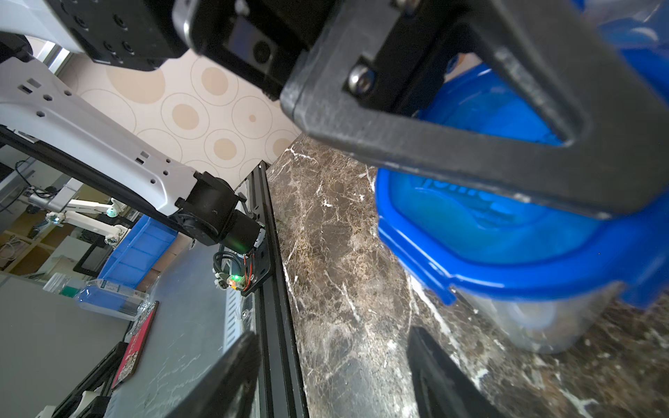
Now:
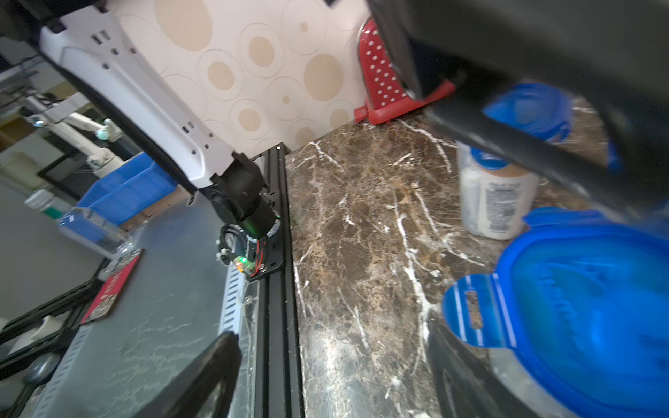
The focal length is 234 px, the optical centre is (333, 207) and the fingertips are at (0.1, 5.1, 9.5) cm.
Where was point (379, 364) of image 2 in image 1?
[373, 333]
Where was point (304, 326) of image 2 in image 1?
[297, 321]
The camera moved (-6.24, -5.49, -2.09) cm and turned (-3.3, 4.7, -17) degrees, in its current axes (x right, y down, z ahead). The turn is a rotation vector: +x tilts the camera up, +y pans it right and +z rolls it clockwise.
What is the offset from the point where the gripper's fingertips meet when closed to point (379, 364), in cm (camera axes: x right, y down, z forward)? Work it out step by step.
In image 1: (373, 333)
Lens distortion: small
With the camera's turn undone = (373, 333) rotated by (3.3, -4.7, 17) degrees = (318, 319)
Parallax in x = 318 − 379 = -61 px
Pixels from centre = 318 − 333 = -15 px
Depth = (focal length × move right − pixels from centre × move ahead) / parallax = (234 × (-6.24) − (-15) × (-2.09)) / (-61) = (-1460.16 − 31.35) / (-61) = -1491.51 / (-61) = 24.5 cm
Right of the camera ≈ 4.8 cm
Down from the camera ≈ 15.3 cm
From the fingertips = (right, down, depth) − fingertips = (4.8, 15.3, 24.5) − (0.1, 5.1, 9.5) = (4.7, 10.2, 15.0) cm
Between the fingers? no
